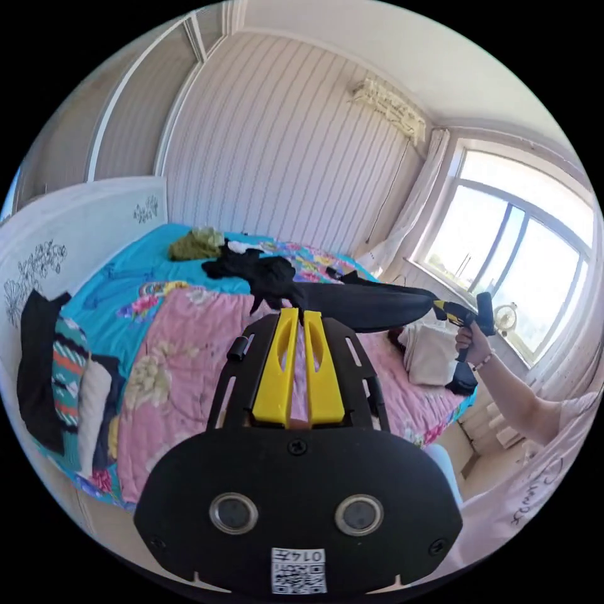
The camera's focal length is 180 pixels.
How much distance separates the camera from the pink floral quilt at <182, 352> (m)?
0.58
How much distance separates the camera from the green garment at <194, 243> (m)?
1.23
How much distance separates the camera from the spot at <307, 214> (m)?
2.15
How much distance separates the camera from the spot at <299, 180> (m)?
1.84
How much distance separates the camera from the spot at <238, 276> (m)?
1.16
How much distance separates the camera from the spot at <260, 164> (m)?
1.59
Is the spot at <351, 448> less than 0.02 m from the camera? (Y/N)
N
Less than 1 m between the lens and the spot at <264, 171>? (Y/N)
N
